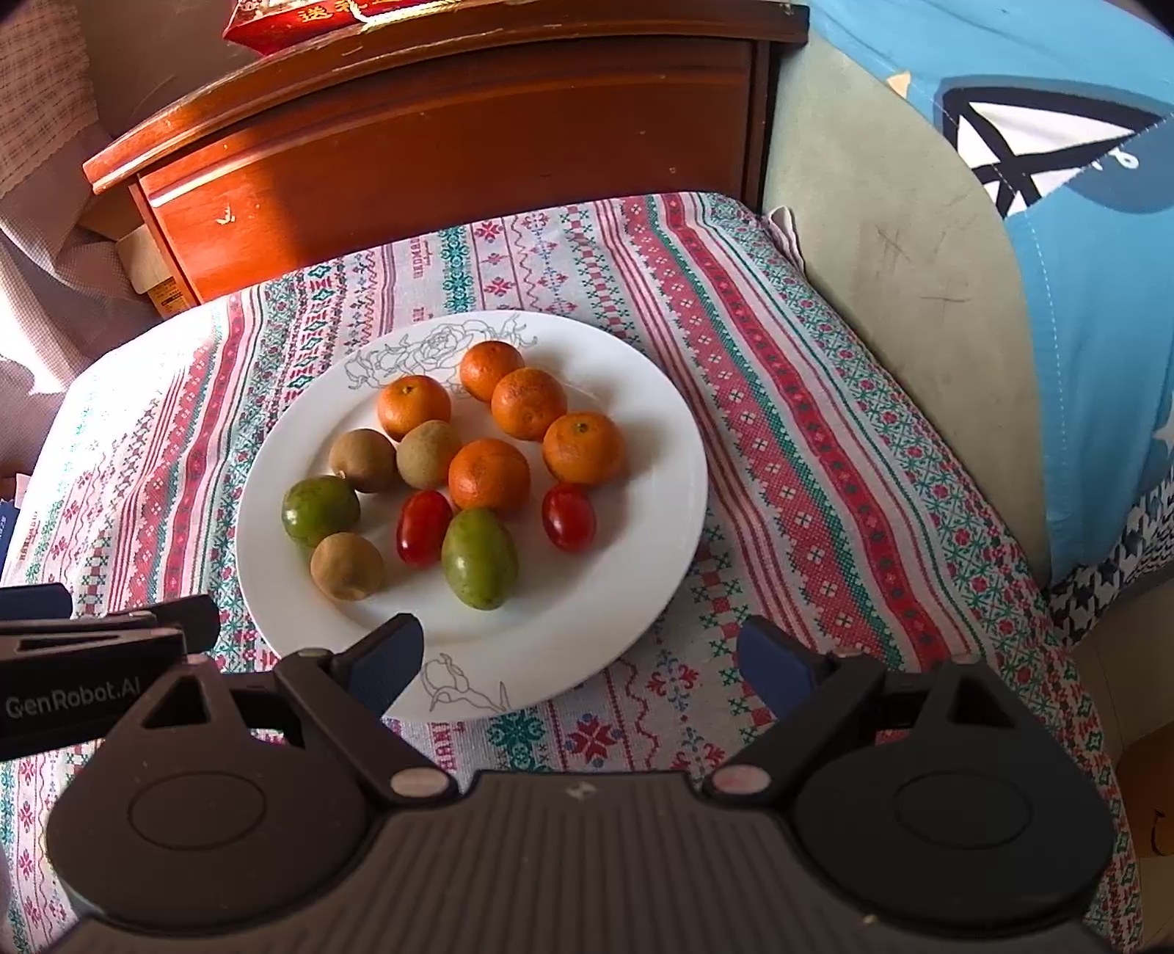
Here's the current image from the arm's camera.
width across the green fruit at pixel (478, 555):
1.0 inches
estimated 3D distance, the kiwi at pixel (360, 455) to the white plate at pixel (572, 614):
4.3 inches
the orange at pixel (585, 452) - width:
1.2 inches
